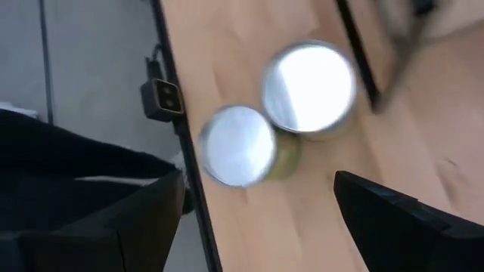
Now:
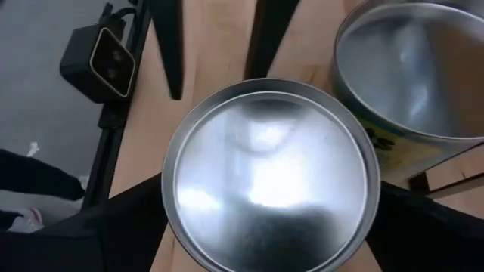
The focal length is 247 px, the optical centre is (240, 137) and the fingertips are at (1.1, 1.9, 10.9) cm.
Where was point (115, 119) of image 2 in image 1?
[183, 127]
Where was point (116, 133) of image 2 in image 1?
[186, 135]
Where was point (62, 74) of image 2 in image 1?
[147, 115]
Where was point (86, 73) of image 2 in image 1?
[159, 111]
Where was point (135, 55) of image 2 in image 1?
[174, 80]
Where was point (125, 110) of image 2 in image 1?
[186, 119]
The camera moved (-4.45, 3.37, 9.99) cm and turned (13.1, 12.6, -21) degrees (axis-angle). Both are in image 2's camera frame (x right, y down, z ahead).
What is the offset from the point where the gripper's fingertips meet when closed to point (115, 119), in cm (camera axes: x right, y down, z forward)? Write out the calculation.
In image 1: (183, 127)
Lens distortion: small
With the camera's turn undone = (183, 127) rotated by (-13.1, -12.6, 21) degrees = (120, 152)
Shift in y = 152 - 119 = 33 px
Pixels from centre = 152 - 137 = 15 px
Depth = (focal length * move down - pixels from centre * move ahead) / shift = (247 * 3.37 - 15 * 9.99) / 33 = (832.39 - 149.85) / 33 = 682.54 / 33 = 20.7 cm
Right of the camera ≈ -10.6 cm
Down from the camera ≈ -1.6 cm
Offset = (right, down, depth) - fingertips = (-10.6, -1.6, 20.7) - (1.1, 1.9, 10.9) = (-11.7, -3.5, 9.8) cm
Would closing now pinch that exact spot? no
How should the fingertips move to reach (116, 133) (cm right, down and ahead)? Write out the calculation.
In image 1: (186, 135)
Lens distortion: small
With the camera's turn undone = (186, 135) rotated by (-13.1, -12.6, 21) degrees = (119, 161)
Shift in y = 161 - 133 = 28 px
Pixels from centre = 161 - 137 = 24 px
Depth = (focal length * move down - pixels from centre * move ahead) / shift = (247 * 3.37 - 24 * 9.99) / 28 = (832.39 - 239.76) / 28 = 592.63 / 28 = 21.2 cm
Right of the camera = (x - centre x) * depth / focal length = (116 - 240) * 21.2 / 247 = -10.6 cm
Down from the camera = (y - centre y) * depth / focal length = (133 - 137) * 21.2 / 247 = -0.3 cm
Offset = (right, down, depth) - fingertips = (-10.6, -0.3, 21.2) - (1.1, 1.9, 10.9) = (-11.7, -2.2, 10.3) cm
Would closing now pinch that exact spot? no
